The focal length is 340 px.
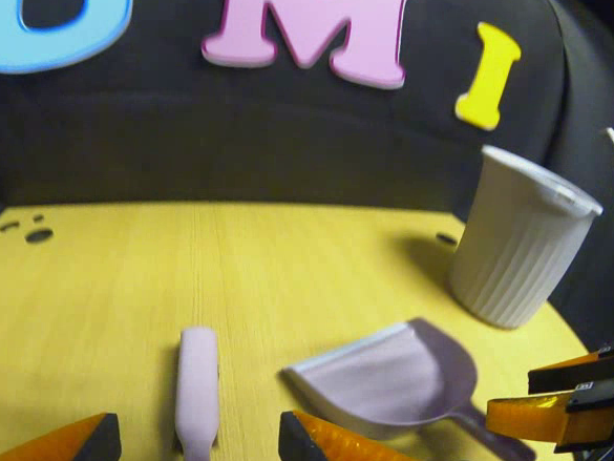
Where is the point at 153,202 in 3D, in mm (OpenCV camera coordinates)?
(-283, -66, 583)

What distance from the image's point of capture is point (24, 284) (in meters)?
0.330

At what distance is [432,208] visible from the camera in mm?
760

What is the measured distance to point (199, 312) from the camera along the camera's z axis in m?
0.366

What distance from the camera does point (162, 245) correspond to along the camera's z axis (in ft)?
1.548

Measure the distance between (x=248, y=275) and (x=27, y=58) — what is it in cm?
51.0

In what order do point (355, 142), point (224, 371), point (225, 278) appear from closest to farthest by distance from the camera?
point (224, 371)
point (225, 278)
point (355, 142)

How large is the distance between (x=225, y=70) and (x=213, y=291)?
1.229ft

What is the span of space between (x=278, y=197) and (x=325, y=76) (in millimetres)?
278

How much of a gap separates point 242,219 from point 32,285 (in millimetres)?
367

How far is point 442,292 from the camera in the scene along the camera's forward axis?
0.497 m

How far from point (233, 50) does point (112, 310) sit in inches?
17.95

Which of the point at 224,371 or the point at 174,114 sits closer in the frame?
the point at 224,371

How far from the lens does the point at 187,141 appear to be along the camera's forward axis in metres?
0.522

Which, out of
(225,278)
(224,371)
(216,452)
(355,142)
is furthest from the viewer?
(355,142)

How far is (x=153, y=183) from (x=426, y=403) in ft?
1.868

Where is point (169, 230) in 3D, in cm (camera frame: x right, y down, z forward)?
(-22.2, -0.3, 51.3)

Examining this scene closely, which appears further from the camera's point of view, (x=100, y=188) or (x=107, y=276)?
(x=100, y=188)

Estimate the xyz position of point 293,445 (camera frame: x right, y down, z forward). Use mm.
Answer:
(2, 99, 113)

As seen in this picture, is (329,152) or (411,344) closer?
(411,344)

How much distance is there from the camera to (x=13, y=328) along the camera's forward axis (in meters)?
0.263

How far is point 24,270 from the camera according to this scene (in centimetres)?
35.4

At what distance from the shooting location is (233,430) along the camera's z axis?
0.242 meters
